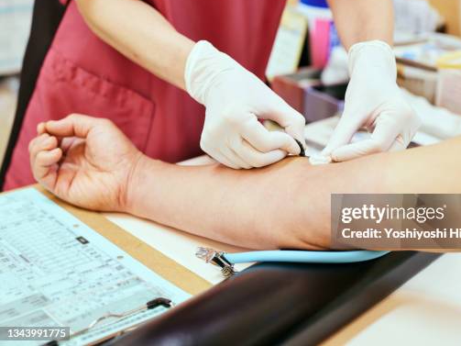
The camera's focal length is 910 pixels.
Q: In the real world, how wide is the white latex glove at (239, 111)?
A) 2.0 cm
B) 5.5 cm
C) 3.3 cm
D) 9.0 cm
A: D)
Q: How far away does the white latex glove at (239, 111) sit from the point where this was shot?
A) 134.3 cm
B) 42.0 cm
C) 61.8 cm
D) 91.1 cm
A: D)
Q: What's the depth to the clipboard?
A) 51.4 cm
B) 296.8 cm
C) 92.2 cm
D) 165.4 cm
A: C)
